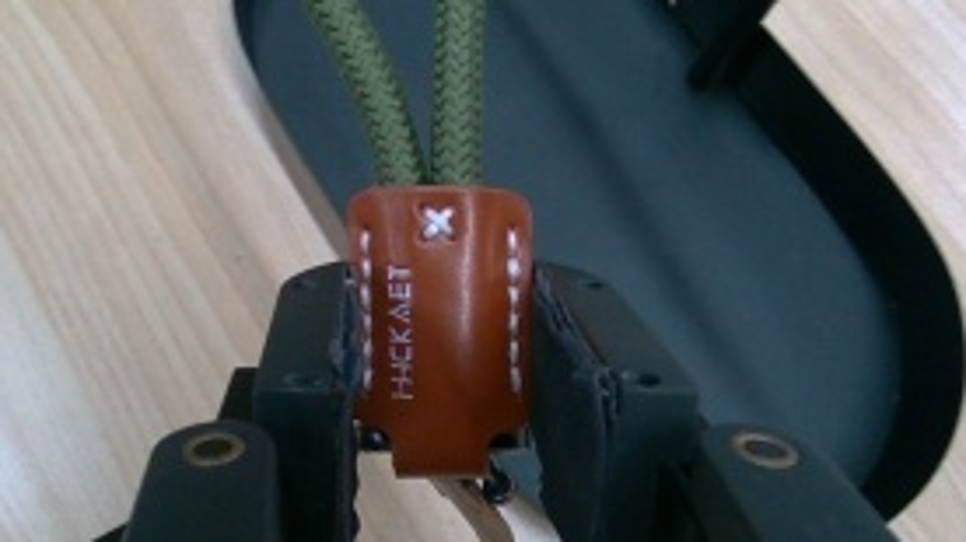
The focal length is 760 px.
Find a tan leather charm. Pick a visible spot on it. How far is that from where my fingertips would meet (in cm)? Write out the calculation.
Where the fingertips would meet: at (436, 341), depth ≈ 11.2 cm
Tan leather charm: at (435, 239), depth ≈ 8.3 cm
Forward = object depth − fingertip depth = 8.3 − 11.2 = -2.9 cm
Right of the fingertips ≈ -0.2 cm
Down from the fingertips ≈ -1.3 cm
Distance = √(forward² + right² + down²) = √((-2.9)² + (-0.2)² + (-1.3)²) = 3.2 cm
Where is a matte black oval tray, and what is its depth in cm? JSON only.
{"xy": [708, 194], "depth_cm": 26.9}
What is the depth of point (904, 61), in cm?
27.8
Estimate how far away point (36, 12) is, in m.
0.306
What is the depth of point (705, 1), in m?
0.272
